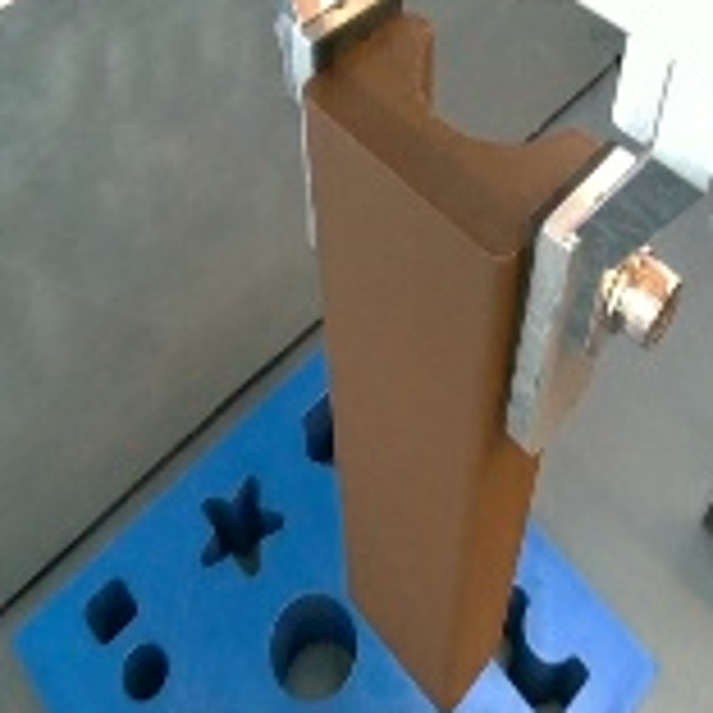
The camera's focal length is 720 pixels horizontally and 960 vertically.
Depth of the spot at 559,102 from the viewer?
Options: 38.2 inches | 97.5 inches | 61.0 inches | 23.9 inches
23.9 inches

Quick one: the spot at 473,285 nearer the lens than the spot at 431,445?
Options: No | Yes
Yes

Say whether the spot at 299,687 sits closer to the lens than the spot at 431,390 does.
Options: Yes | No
No

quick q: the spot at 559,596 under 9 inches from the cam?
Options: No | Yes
No

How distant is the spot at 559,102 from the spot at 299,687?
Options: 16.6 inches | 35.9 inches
16.6 inches

